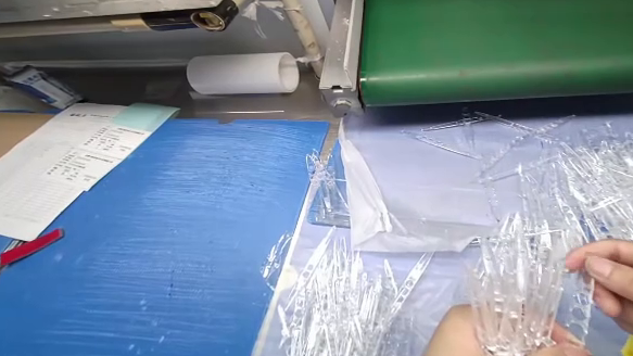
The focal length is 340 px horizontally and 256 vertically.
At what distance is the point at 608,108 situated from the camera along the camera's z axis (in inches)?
16.12

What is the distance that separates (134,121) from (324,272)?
49.6 cm

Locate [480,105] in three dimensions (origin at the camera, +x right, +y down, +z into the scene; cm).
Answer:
(24.4, -14.0, 46.3)

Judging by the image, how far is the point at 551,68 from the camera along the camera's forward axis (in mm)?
312

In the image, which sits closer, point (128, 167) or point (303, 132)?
point (303, 132)

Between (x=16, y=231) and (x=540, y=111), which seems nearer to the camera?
(x=540, y=111)

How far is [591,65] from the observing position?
302 millimetres

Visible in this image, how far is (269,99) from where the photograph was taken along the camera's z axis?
1.947 feet

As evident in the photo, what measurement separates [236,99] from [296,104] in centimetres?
11.2

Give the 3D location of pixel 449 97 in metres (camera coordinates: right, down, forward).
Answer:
(0.150, -0.120, 0.358)

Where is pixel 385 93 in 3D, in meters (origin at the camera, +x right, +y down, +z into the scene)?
(0.079, -0.129, 0.373)

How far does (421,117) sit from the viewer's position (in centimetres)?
47.8

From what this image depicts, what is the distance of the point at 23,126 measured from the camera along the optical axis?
0.731 m

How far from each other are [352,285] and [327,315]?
0.040 meters

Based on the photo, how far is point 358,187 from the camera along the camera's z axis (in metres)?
0.445

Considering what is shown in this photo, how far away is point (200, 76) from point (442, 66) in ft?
1.333

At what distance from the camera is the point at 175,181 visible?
55.9cm

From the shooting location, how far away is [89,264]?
1.738ft

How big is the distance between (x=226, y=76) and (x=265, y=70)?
2.69 inches

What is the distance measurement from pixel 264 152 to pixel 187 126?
0.181 meters
